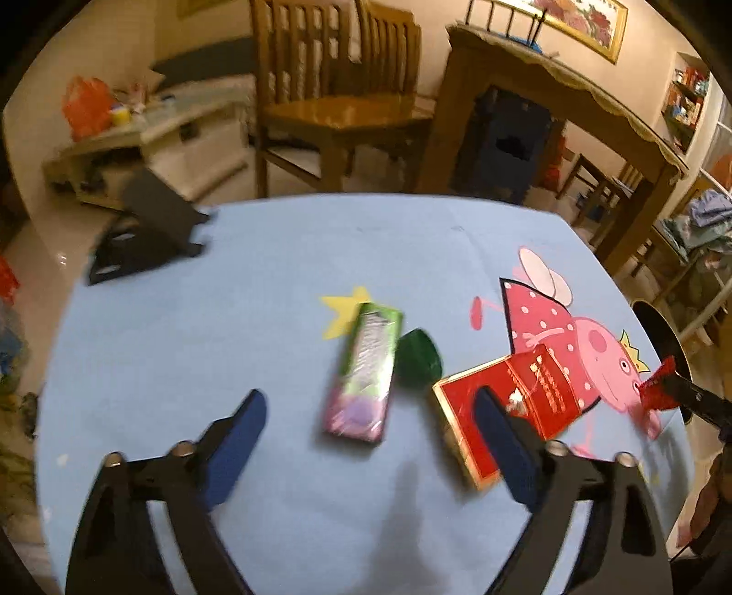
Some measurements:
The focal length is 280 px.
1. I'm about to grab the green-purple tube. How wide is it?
It measures about 26 mm.
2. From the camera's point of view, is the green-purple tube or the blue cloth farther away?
It's the blue cloth.
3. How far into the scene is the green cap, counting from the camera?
The camera is 147 mm from the green cap.
